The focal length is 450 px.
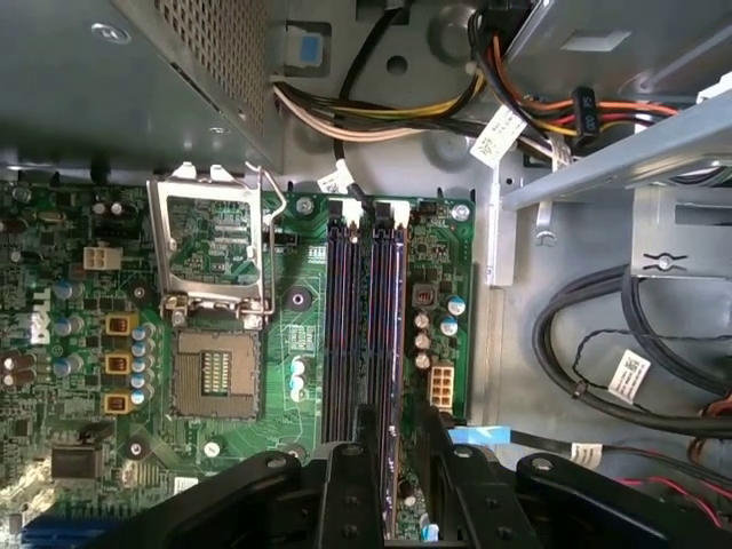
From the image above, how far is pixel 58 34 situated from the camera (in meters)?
0.08

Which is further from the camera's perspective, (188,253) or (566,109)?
(188,253)

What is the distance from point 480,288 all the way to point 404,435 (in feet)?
0.26

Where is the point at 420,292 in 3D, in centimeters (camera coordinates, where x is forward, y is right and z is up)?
(20.5, 2.4, -0.6)

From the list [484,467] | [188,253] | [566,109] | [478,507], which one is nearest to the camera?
[478,507]

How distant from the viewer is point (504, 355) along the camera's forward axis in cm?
23.0

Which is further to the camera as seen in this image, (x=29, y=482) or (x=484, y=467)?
(x=29, y=482)

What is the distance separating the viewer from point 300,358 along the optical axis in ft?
0.70

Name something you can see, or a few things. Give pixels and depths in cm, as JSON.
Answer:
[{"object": "empty CPU socket", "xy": [215, 379], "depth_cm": 21.3}, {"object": "ram", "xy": [397, 318], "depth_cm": 20.0}]

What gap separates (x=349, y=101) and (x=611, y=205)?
138mm

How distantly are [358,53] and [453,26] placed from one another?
4.8 centimetres

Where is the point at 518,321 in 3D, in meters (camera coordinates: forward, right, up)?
(0.230, 0.077, -0.022)

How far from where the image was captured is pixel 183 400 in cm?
21.3

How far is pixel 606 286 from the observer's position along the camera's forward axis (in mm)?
213

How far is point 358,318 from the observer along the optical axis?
20.8 cm

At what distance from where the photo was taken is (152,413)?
0.705 ft

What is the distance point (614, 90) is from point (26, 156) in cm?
25.5

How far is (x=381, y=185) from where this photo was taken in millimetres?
221
